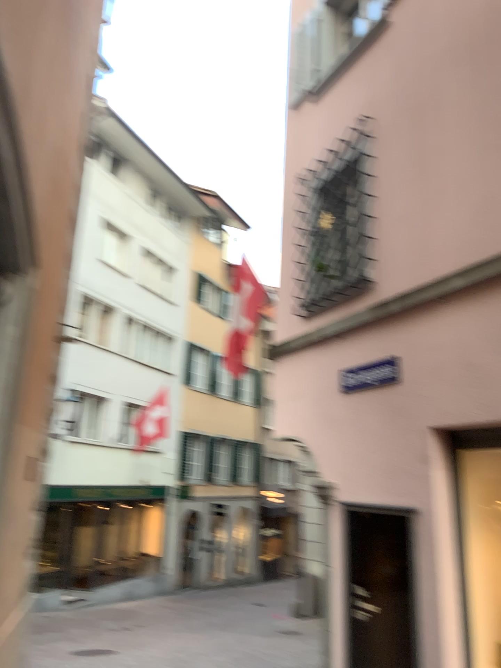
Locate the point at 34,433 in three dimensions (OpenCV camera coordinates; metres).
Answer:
(-1.29, 0.60, 3.30)

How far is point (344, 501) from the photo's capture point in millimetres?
4695

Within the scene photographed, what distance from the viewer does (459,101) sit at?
4152mm

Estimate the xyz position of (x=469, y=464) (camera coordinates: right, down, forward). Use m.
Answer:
(1.54, 0.93, 3.94)

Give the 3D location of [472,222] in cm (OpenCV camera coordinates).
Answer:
(152, -76, 385)

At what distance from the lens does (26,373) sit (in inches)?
115

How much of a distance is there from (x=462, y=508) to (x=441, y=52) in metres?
3.51

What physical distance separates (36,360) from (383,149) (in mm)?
3480

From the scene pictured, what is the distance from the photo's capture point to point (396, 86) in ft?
16.1

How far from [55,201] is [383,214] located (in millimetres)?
2825

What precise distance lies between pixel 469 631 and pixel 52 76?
4.25 metres

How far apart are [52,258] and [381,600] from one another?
333 centimetres

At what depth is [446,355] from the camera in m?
3.93

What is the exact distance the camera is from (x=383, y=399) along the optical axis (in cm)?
447

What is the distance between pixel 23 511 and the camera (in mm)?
3266

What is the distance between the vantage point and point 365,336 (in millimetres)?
4824

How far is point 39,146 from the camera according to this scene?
8.43ft

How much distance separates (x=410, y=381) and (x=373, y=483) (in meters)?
0.89
